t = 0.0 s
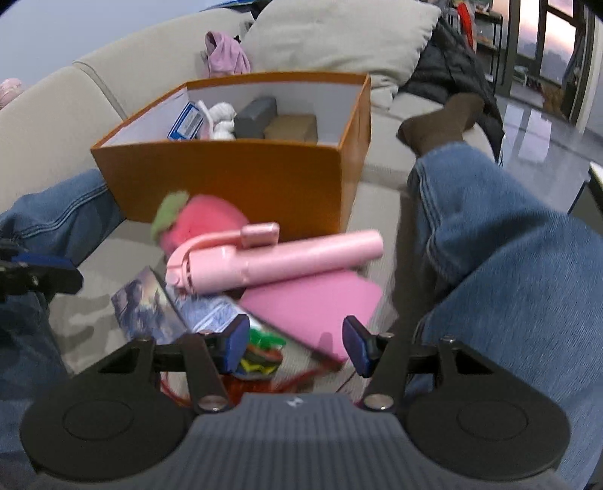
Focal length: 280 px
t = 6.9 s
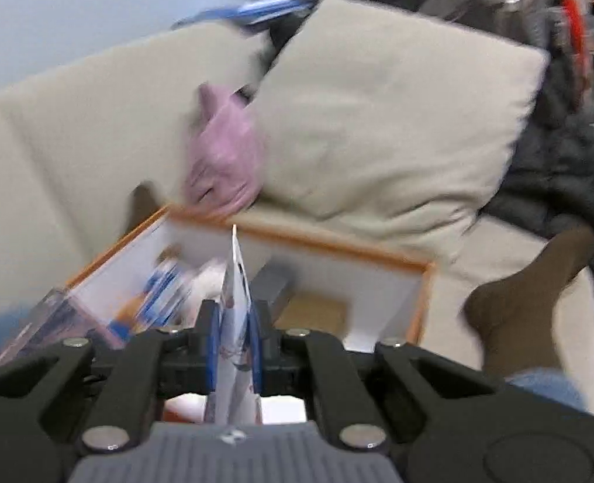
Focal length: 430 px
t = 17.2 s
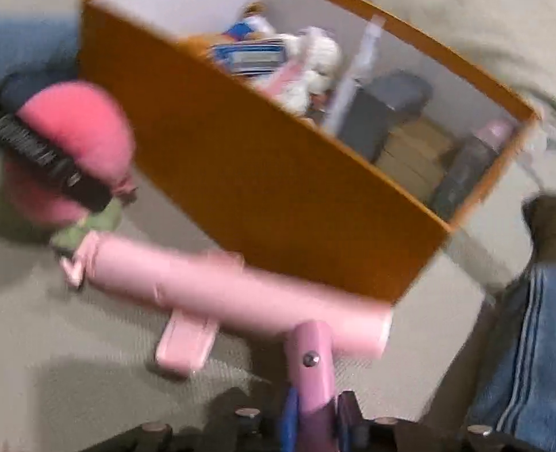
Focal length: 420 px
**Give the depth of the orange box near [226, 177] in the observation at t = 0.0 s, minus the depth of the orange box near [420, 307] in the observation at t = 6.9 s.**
-116 mm

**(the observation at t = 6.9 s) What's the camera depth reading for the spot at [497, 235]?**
586 mm

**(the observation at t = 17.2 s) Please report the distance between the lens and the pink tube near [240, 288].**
223 mm

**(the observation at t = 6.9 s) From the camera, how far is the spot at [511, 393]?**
68 mm

